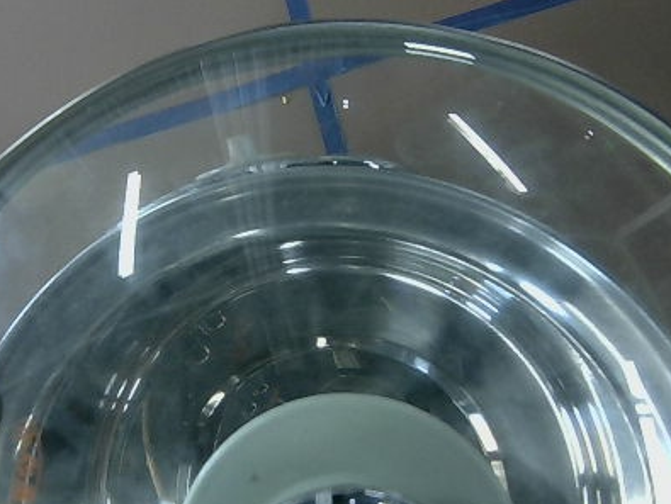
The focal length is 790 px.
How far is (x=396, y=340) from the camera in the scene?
0.725 feet

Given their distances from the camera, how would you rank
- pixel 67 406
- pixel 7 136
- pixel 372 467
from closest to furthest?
pixel 372 467, pixel 67 406, pixel 7 136

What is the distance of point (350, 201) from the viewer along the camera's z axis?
0.673 ft

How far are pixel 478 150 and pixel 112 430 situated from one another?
4.78 inches

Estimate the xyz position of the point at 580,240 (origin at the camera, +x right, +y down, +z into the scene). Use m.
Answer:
(0.062, -0.003, 0.203)

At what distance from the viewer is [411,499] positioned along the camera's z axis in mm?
149

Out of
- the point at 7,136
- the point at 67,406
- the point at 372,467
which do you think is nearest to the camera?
the point at 372,467

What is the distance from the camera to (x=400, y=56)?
0.202 m

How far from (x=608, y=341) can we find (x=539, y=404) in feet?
0.085

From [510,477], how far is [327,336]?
6.3cm

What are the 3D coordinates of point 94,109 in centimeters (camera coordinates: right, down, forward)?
(-6.3, -3.7, 20.1)

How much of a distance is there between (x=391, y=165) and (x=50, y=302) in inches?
3.75

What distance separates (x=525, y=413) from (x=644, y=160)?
7.3 cm

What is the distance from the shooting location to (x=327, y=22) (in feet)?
0.652

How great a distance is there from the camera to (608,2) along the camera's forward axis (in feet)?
1.212

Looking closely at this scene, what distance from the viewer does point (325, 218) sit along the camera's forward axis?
20.7 cm

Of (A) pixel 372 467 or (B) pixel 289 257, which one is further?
(B) pixel 289 257

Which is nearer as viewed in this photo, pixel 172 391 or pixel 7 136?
pixel 172 391

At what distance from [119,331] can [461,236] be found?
0.305ft

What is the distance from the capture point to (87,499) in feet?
0.665

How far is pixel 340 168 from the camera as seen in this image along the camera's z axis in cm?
20.2

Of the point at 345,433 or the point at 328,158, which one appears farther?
the point at 328,158

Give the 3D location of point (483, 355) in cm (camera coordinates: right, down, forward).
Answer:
(4.0, 2.8, 21.7)
